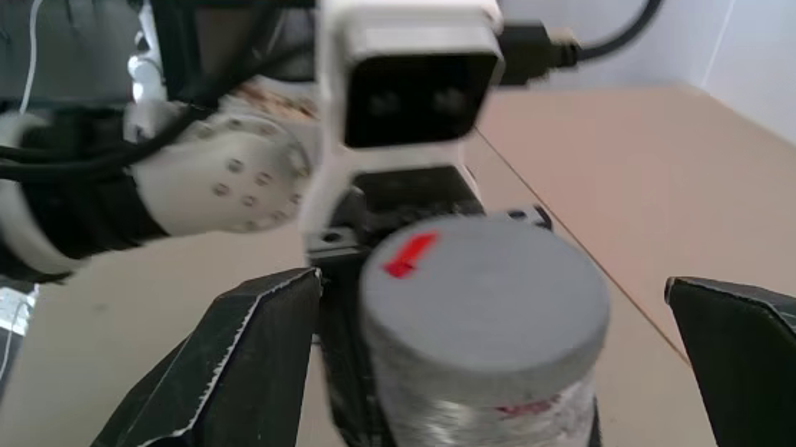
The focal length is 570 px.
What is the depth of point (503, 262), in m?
0.114
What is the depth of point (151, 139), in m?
0.189
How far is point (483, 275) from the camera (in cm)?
11.0
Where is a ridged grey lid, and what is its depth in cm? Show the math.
Pixel: (494, 318)
Edge pixels: (361, 311), (609, 311)
Apparent size = 609 - 361 = 248 px
Physical size ≈ 4.5 cm
Depth = focal length × physical size / apparent size = 570 × 4.5 / 248 = 10.3 cm
